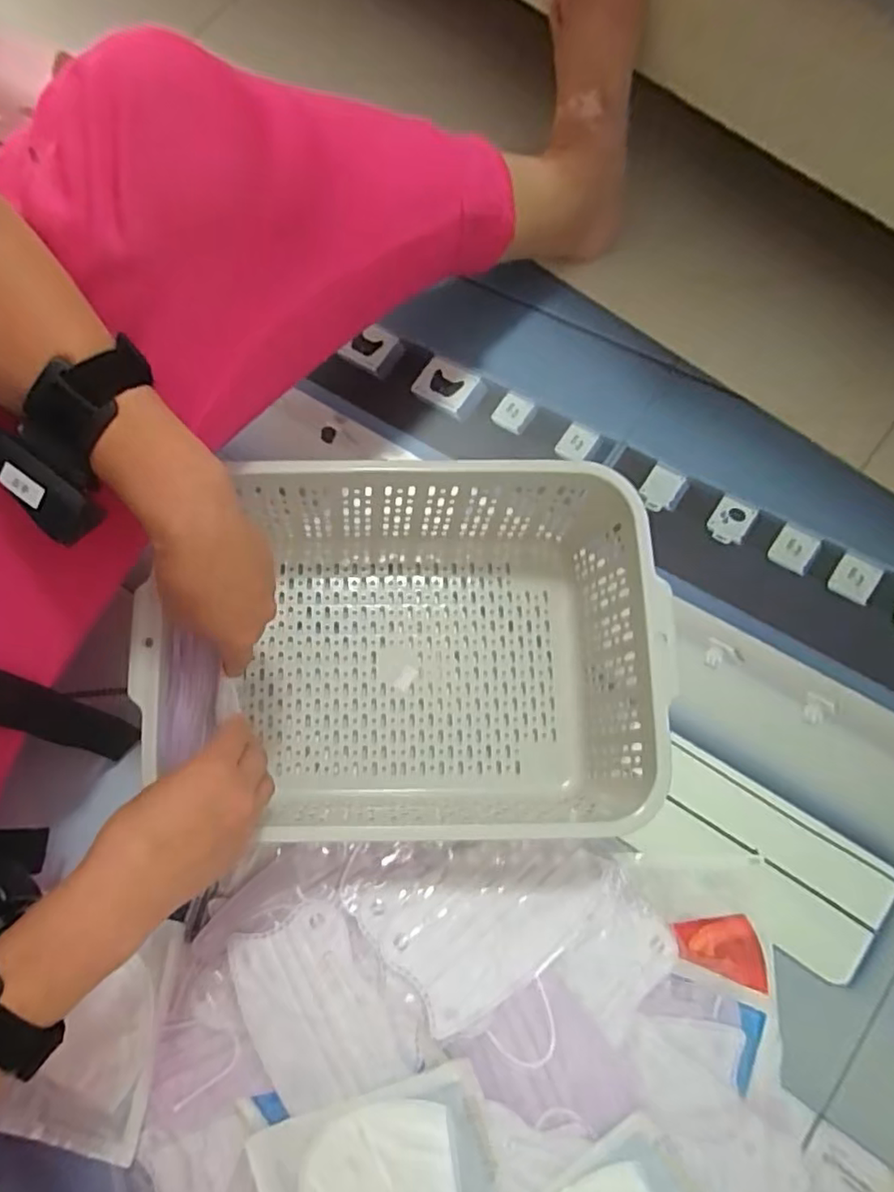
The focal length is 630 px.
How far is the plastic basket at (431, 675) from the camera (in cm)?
48.1
